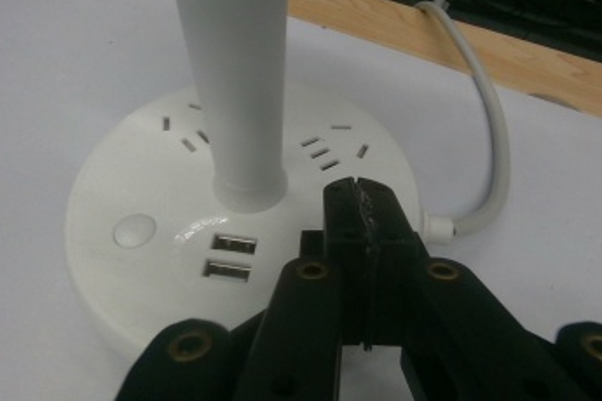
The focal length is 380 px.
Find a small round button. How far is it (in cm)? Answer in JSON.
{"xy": [135, 229], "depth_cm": 11.5}
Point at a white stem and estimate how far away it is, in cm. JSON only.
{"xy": [232, 88], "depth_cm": 8.6}
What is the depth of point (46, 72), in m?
0.20
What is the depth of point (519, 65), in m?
0.28
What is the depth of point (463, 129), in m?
0.20
